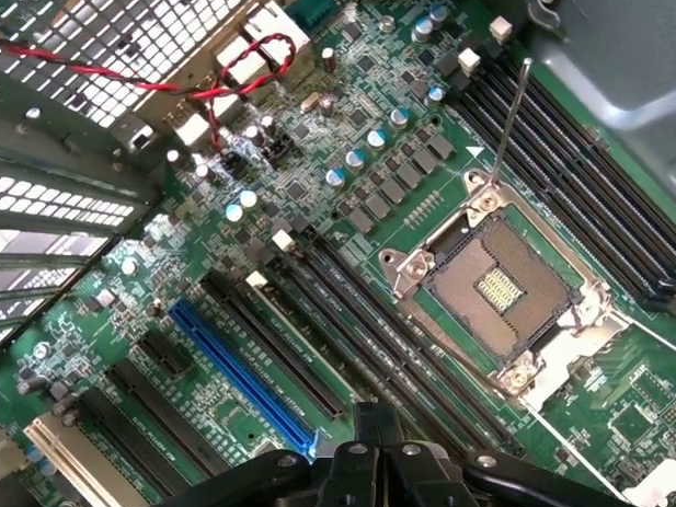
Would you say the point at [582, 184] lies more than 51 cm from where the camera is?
nope

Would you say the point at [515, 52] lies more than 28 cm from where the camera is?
nope

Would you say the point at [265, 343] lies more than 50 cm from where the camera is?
nope

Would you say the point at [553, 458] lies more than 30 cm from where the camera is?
nope

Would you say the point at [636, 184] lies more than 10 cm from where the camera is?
yep

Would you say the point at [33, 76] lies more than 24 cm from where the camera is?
nope

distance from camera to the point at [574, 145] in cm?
roughly 21 cm

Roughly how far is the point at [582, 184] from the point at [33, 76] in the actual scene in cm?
roughly 22 cm

